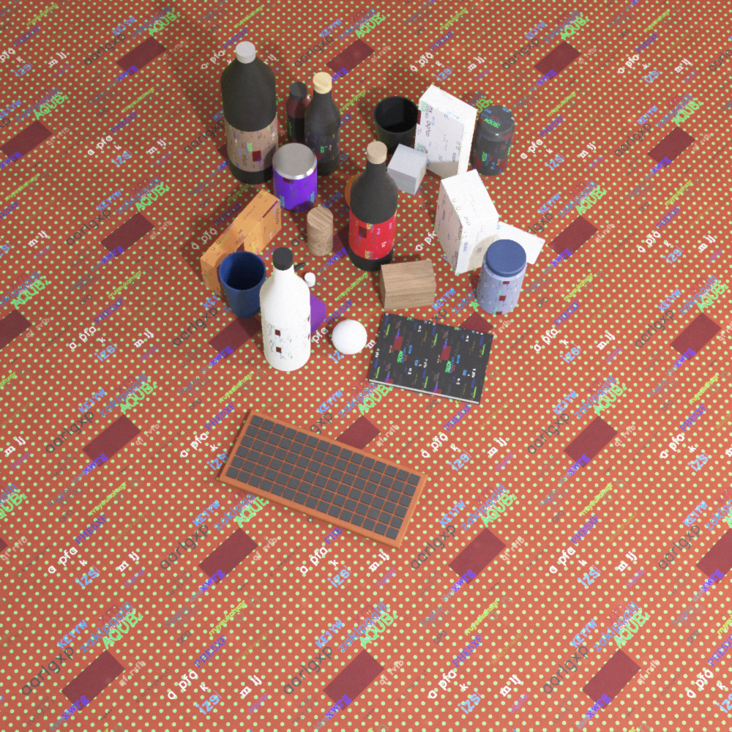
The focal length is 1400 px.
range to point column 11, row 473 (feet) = 7.2
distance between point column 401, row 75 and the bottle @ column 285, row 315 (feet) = 2.2
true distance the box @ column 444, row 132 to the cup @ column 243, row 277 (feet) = 1.4
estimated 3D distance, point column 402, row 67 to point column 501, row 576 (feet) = 3.2
